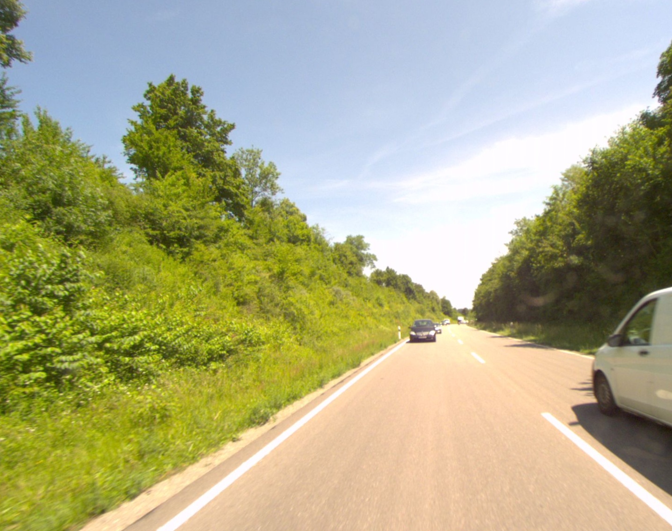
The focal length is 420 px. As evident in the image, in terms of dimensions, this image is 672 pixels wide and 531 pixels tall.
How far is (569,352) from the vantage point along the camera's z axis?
1580 centimetres

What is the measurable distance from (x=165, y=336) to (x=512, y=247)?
4775 centimetres

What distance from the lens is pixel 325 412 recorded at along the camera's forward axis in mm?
7827

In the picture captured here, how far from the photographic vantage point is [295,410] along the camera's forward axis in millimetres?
8590

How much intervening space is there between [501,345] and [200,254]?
668 inches

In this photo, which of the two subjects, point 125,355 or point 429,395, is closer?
point 429,395

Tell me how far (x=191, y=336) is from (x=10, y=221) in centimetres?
821

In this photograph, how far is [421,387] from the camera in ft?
32.0

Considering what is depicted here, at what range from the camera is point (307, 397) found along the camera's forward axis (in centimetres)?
978

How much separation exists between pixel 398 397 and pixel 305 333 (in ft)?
55.8

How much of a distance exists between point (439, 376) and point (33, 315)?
9.39 metres

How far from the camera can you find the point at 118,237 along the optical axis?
2259 cm

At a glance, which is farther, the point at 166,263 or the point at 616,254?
the point at 166,263

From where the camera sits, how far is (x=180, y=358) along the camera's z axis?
1329cm

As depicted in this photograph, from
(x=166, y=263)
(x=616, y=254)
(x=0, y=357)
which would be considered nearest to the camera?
(x=0, y=357)

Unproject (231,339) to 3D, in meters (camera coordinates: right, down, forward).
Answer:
(-3.48, 2.69, 15.92)

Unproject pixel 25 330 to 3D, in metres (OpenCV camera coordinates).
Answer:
(-5.84, 1.37, 9.72)

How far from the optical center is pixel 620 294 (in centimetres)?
2036

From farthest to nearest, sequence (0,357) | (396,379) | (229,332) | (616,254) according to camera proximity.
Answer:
1. (616,254)
2. (229,332)
3. (396,379)
4. (0,357)

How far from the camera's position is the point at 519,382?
9.46 meters

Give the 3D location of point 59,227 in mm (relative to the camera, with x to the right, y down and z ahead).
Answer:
(-10123, -1245, 19309)

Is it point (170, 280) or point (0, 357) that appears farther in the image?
point (170, 280)

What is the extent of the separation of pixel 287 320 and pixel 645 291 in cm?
1909
